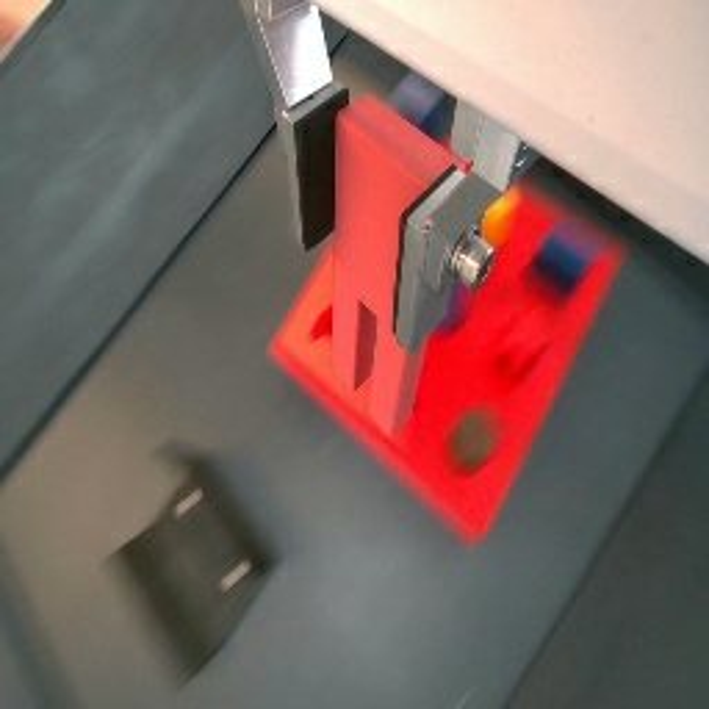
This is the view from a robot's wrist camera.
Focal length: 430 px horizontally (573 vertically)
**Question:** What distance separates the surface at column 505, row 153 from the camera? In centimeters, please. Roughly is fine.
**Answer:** approximately 9 cm

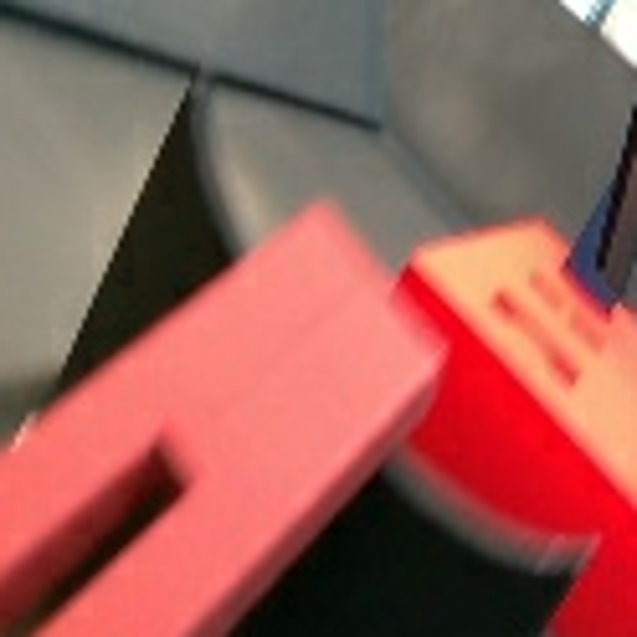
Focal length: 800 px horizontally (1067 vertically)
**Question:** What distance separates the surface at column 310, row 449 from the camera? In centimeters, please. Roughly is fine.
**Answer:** approximately 15 cm

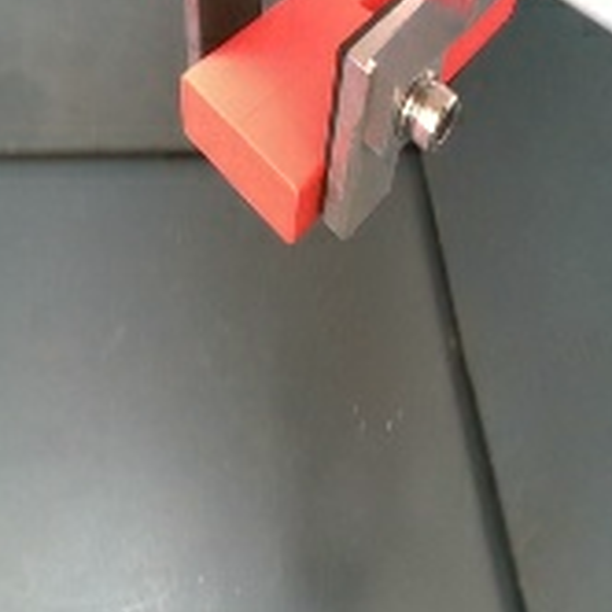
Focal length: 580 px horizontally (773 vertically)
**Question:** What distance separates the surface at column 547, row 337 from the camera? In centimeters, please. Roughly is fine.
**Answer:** approximately 27 cm

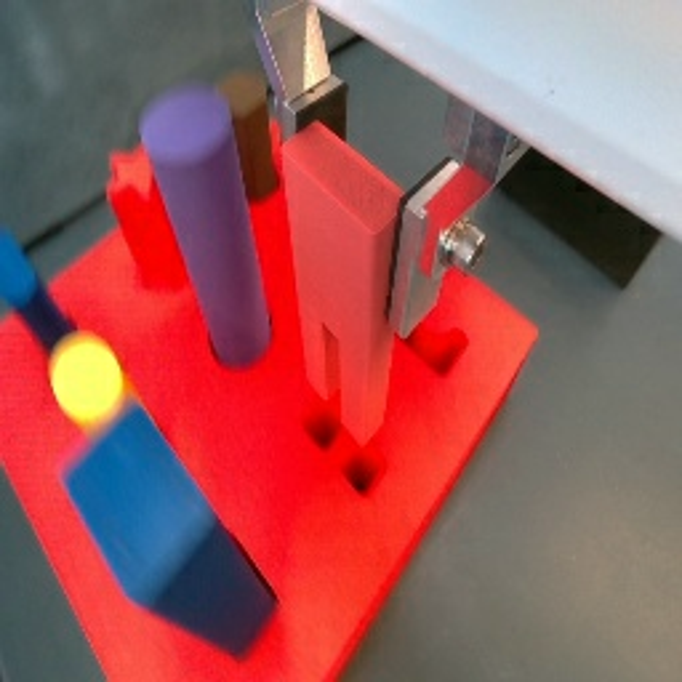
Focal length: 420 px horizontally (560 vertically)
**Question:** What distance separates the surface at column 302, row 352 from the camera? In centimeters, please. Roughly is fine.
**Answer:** approximately 23 cm

